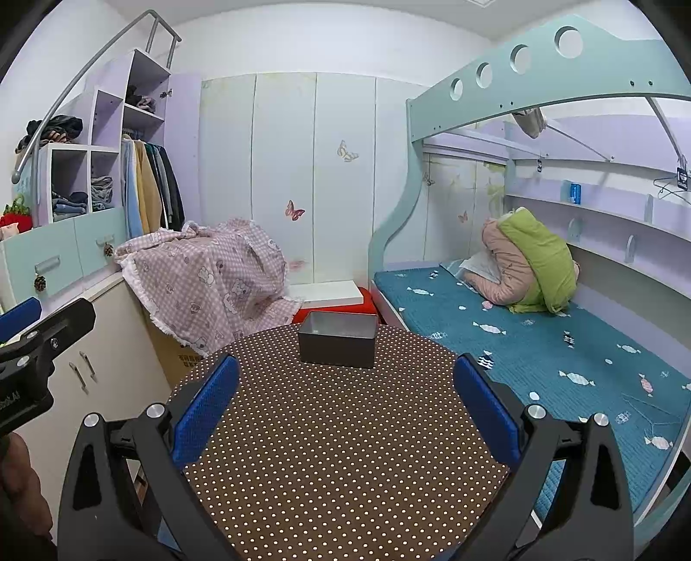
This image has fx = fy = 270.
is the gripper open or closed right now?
Open, jaws spread apart
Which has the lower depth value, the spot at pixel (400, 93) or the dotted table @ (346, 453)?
The dotted table @ (346, 453)
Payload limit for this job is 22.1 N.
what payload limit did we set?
22.1 N
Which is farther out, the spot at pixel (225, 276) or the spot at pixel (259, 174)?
The spot at pixel (259, 174)
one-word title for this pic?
Bedroom
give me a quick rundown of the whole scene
It's a small bedroom with a polka-dot covered surface in front and a dark, open-topped rectangular box on it. A bed with a teal sheet and piled-up bedding is on the right, under a pale green frame. On the left are lilac shelves with hanging clothes, cabinets, and something draped in a pink checked cloth.
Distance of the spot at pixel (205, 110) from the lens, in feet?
4.3 ft
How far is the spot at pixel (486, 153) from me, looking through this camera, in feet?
5.4 ft
